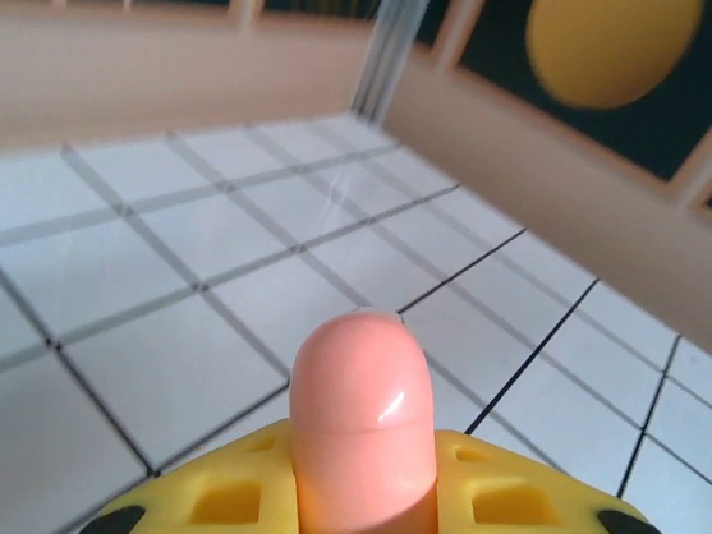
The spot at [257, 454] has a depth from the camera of 77 millimetres.
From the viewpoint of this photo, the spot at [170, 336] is 321 millimetres away.
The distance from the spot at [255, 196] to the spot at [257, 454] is 418 millimetres.
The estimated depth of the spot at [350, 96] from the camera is 754 millimetres.
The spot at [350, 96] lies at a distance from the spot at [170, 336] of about 537 millimetres.
